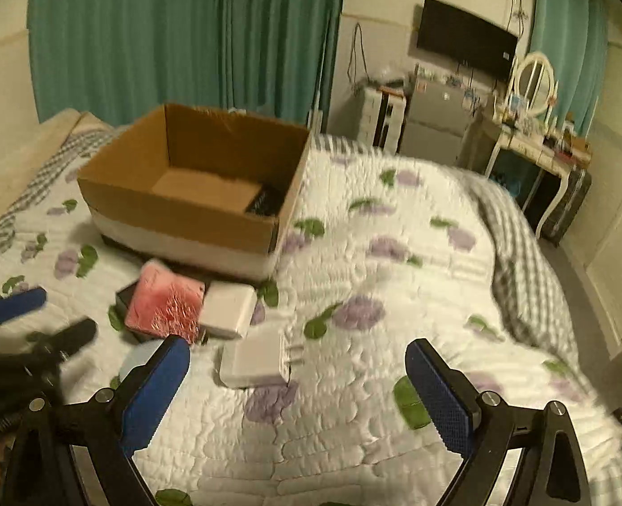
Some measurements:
Question: Give a pixel on a white square block, and its distance along the optical axis in cm.
Answer: x=227, y=307, 25 centimetres

Question: Let me know the depth of the red-pink flat box. No need to be exact.
Answer: 22 centimetres.

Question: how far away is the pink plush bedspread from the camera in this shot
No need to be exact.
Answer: There isn't a pink plush bedspread in this view.

Question: Work out how far the spot at x=382, y=82 is from the spot at x=404, y=291. No need to be exact.
Answer: 162 centimetres.

Question: Where in the image do you see a white plug adapter, and how far from the camera (in cm)?
Answer: x=256, y=360, 20 centimetres

